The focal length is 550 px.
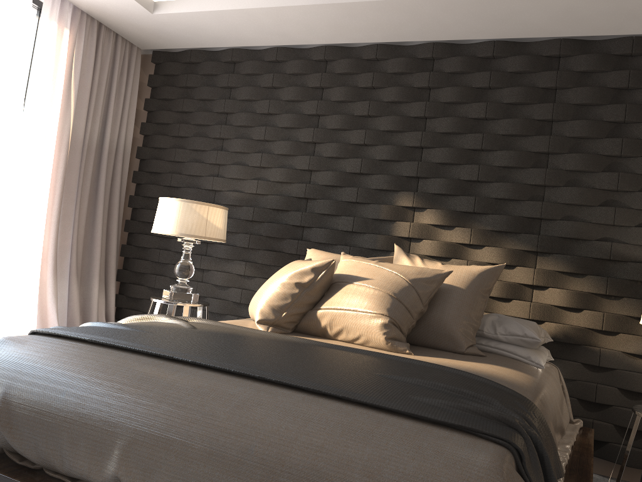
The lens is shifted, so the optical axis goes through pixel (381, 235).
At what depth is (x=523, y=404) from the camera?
1.85 meters

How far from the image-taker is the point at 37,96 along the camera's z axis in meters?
3.61

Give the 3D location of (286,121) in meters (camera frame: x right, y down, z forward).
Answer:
(-0.69, -0.82, 3.97)

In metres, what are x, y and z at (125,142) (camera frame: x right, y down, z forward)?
(-2.07, -0.75, 4.45)

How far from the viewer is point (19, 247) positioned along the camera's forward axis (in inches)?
143

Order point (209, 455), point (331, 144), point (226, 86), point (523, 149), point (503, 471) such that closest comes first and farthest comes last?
point (503, 471) < point (209, 455) < point (523, 149) < point (331, 144) < point (226, 86)

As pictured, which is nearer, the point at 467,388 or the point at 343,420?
the point at 343,420

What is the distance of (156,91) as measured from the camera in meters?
4.47

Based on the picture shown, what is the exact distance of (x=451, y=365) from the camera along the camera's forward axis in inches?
88.9

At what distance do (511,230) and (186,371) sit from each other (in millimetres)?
2178

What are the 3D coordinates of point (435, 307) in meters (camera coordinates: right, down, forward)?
(0.26, 0.35, 2.70)

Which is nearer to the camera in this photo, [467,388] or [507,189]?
[467,388]

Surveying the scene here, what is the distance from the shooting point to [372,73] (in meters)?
3.76

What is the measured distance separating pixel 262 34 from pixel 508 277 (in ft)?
7.83

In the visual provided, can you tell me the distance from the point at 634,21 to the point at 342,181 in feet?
6.52

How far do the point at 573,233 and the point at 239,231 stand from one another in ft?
7.58

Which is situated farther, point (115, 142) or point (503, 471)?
point (115, 142)

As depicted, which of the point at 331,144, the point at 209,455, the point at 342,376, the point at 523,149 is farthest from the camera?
the point at 331,144

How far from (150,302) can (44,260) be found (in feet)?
2.56

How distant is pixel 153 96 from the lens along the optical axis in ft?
14.8

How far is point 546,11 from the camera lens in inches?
120

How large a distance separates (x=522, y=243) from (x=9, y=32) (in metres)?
3.38

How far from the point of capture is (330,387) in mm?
1586
